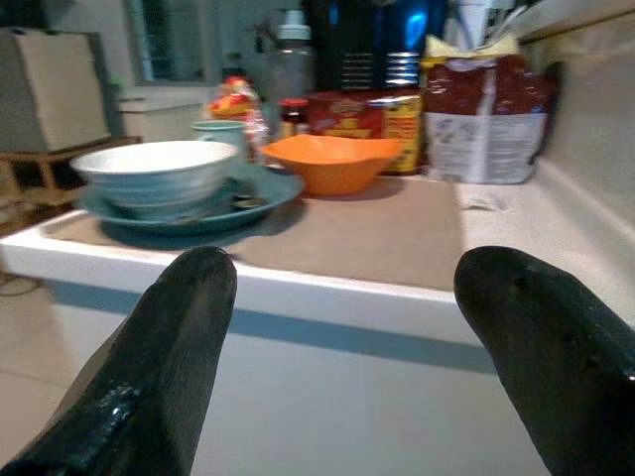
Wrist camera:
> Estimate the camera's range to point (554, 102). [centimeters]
53.4 cm
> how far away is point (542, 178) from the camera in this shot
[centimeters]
53.0 cm
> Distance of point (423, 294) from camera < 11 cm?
Nope
